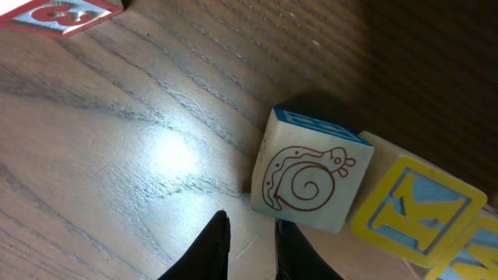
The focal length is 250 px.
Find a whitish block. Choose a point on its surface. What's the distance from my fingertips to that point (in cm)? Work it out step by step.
Where the fingertips would meet: at (246, 231), depth: about 9.5 cm
Whitish block: at (417, 206), depth: about 7.5 cm
Forward = object depth - fingertip depth = 7.5 - 9.5 = -2.0 cm
Right of the fingertips: about 5.1 cm
Down from the fingertips: about -1.5 cm
Straight-line distance = sqrt(forward^2 + right^2 + down^2) = sqrt((-2.0)^2 + 5.1^2 + (-1.5)^2) = 5.7 cm
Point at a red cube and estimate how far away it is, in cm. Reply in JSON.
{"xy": [50, 18], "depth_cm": 8.2}
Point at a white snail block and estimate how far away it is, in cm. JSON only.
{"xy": [313, 155], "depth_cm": 7.5}
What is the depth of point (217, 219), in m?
0.084
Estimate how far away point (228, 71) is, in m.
0.099
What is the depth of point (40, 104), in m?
0.109
